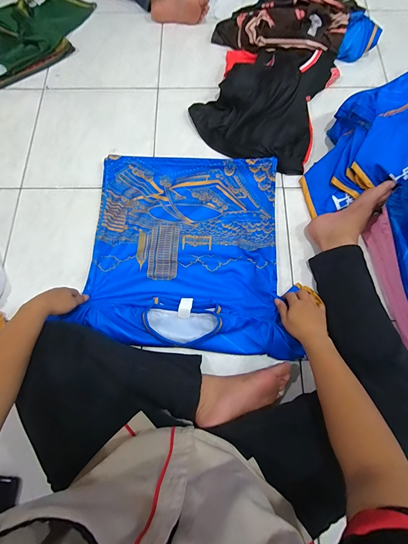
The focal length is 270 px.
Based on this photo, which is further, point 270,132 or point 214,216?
point 270,132

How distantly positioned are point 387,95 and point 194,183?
0.64 meters

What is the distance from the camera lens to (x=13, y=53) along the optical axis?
98.6 cm

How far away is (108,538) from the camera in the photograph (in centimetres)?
27.2

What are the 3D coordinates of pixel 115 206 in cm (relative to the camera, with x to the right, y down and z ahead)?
(-25.8, -18.8, 78.4)

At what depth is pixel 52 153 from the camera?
880mm

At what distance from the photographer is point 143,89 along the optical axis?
954 mm

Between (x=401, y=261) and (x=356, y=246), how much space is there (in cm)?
10.1

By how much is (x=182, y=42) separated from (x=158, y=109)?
1.168 feet

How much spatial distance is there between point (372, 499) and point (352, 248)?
513mm

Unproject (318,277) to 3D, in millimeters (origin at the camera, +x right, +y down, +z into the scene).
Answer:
(298, 15, 704)

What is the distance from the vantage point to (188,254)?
2.464 feet

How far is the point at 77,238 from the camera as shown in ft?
2.59

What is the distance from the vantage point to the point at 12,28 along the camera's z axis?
3.339 ft

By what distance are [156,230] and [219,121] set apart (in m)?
0.42

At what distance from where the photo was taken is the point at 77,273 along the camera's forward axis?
29.45 inches

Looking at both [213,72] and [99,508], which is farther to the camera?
[213,72]

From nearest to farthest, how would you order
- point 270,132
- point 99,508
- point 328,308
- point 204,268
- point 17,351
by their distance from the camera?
1. point 99,508
2. point 17,351
3. point 328,308
4. point 204,268
5. point 270,132

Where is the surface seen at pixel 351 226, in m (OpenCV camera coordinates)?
(0.381, -0.117, 0.697)

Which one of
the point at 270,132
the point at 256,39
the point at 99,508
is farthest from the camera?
the point at 256,39

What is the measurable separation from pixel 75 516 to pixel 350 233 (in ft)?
2.44

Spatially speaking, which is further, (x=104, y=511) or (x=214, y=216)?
(x=214, y=216)

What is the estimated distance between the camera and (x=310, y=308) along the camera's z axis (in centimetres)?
61.9
